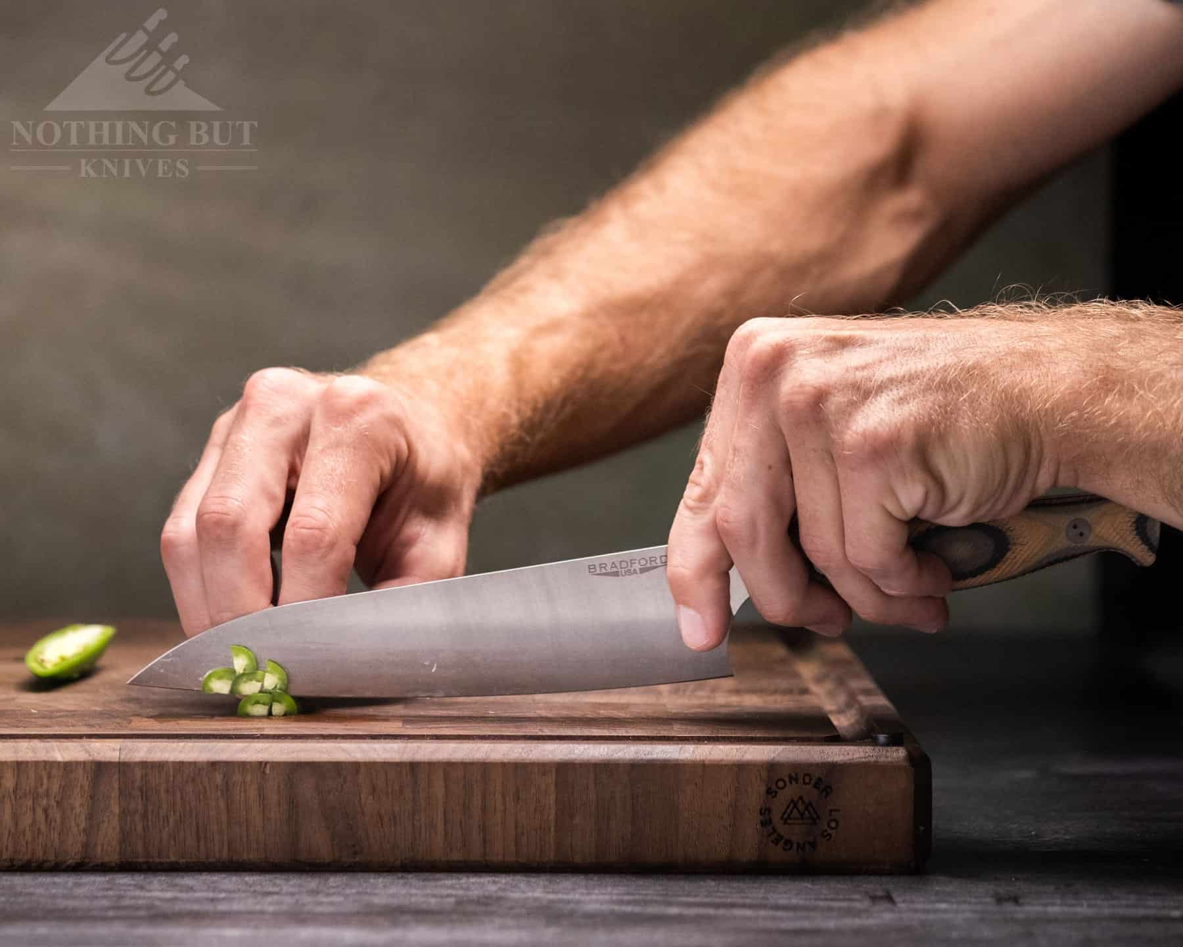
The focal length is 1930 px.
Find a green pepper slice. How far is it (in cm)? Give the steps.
Position in the image: (69, 651)
Edge pixels: (26, 667), (114, 632)
Apparent span = √((114 - 26)² + (667 - 632)²) = 95 px
True span ≈ 3.3 cm
Depth = focal length · true span / apparent span = 1930 · 3.3 / 95 = 67.0 cm
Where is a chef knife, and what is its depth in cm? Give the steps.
Position in the image: (582, 615)
Edge pixels: (135, 680), (1157, 531)
Apparent span = √((1157 - 135)² + (680 - 531)²) = 1033 px
True span ≈ 33.2 cm
Depth = focal length · true span / apparent span = 1930 · 33.2 / 1033 = 62.0 cm
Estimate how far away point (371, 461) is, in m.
0.659
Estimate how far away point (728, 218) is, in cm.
88.1
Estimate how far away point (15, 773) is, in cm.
54.4
